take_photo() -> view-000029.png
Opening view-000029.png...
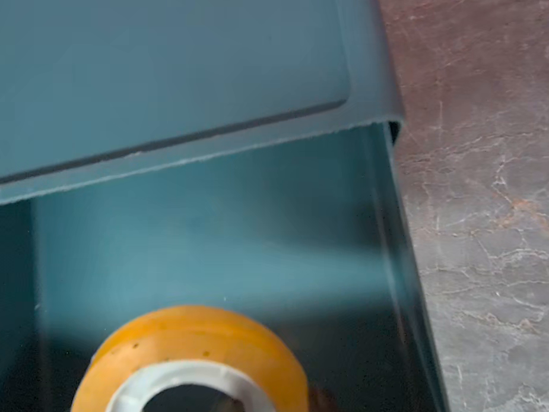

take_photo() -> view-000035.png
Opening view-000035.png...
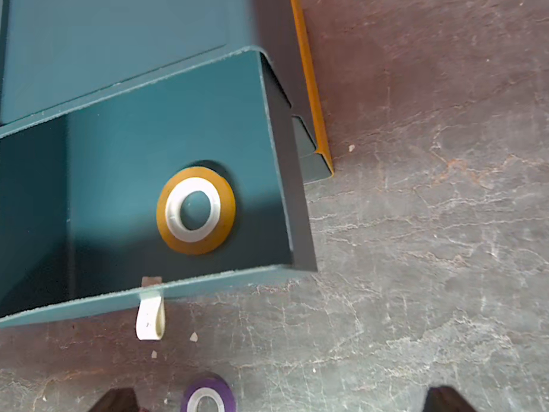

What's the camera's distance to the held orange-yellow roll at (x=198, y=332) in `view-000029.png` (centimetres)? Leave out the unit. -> 9.2
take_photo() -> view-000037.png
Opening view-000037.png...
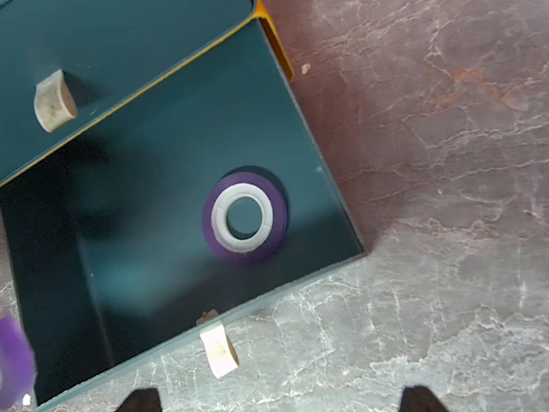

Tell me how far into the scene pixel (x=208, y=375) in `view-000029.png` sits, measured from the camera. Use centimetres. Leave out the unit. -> 9.4
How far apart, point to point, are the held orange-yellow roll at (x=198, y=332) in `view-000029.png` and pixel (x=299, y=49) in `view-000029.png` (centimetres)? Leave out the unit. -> 8.4
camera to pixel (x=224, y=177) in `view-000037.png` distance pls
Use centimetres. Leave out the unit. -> 25.6
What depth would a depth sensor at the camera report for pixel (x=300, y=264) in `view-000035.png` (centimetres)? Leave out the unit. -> 19.5
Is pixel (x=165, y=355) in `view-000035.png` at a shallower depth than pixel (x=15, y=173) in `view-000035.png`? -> no
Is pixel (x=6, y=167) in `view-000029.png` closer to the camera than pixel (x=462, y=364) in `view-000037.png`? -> yes
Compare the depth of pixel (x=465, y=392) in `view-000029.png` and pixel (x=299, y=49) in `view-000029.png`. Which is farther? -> pixel (x=465, y=392) in `view-000029.png`
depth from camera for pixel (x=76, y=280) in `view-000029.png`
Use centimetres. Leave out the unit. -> 20.4
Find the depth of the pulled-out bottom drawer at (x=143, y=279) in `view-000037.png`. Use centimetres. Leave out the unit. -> 27.0
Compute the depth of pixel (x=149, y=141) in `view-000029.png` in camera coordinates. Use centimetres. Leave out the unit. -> 13.2
